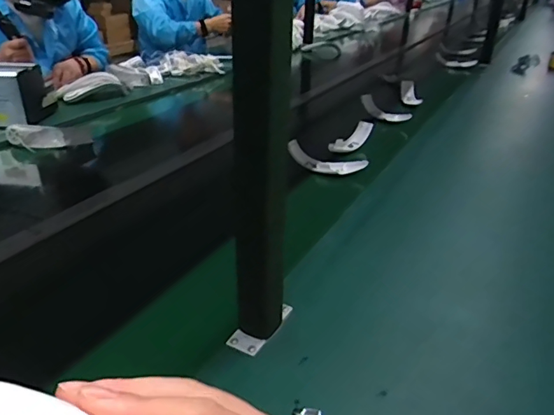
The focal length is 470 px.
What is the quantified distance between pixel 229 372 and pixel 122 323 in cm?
15.0

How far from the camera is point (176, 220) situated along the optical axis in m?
0.567

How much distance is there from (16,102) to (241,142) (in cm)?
101.2

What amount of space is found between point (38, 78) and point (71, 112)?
0.171 meters

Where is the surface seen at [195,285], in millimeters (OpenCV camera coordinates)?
(-100, 96, 582)

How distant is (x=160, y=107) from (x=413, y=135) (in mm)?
1290

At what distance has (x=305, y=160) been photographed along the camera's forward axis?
1.088 m

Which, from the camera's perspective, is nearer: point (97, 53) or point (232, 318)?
point (232, 318)

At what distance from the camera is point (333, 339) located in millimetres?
572

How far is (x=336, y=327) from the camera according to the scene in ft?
1.899

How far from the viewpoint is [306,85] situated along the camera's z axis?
266.6 cm

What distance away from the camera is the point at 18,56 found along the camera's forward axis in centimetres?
141.8

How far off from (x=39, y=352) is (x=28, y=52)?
1.175 metres

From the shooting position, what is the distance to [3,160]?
1311 millimetres

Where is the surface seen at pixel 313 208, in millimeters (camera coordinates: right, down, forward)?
(86, 2, 1102)

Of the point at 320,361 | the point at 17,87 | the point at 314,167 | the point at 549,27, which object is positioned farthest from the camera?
the point at 549,27

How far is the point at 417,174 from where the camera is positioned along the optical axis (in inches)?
55.24

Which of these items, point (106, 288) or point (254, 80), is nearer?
point (254, 80)

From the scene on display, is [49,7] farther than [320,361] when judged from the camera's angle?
Yes

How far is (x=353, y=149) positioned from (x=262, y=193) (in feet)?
2.463

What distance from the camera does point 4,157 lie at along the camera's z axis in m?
1.306

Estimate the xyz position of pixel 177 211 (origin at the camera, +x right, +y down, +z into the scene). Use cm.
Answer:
(-11.8, 0.5, 56.1)

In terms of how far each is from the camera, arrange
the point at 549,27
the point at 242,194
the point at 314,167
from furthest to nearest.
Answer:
the point at 549,27
the point at 314,167
the point at 242,194
